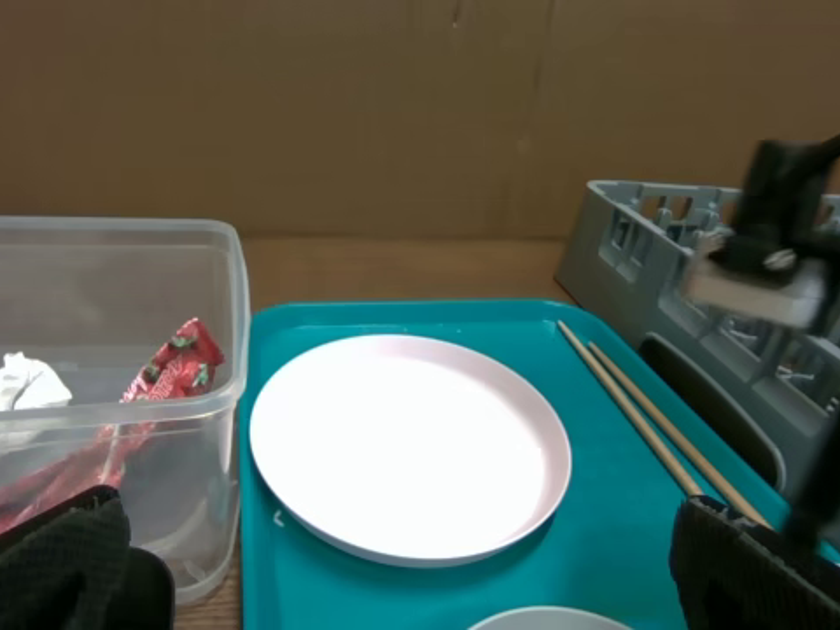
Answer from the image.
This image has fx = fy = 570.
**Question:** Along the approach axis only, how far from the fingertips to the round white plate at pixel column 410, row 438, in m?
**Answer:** 0.209 meters along the approach axis.

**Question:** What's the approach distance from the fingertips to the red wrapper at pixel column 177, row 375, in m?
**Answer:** Approximately 0.180 meters.

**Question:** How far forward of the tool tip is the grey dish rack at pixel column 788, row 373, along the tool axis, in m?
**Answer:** Still 0.224 meters.

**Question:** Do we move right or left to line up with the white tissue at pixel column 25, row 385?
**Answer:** I'm going with left.

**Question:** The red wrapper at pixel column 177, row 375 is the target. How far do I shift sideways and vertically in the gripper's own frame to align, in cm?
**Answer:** Aligning the claw with the red wrapper at pixel column 177, row 375 in the end effector's frame takes 11.6 centimeters left and 8.4 centimeters down.

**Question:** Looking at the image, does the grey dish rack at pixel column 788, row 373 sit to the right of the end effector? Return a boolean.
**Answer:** true

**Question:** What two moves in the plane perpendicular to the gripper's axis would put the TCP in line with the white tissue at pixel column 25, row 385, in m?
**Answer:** It's 0.201 meters left and 0.093 meters down in the gripper's frame.

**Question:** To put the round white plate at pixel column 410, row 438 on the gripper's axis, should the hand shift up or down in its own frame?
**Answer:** The gripper should go down.

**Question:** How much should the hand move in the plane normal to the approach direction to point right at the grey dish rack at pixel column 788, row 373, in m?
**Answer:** Go 0.236 meters right and 0.110 meters down.

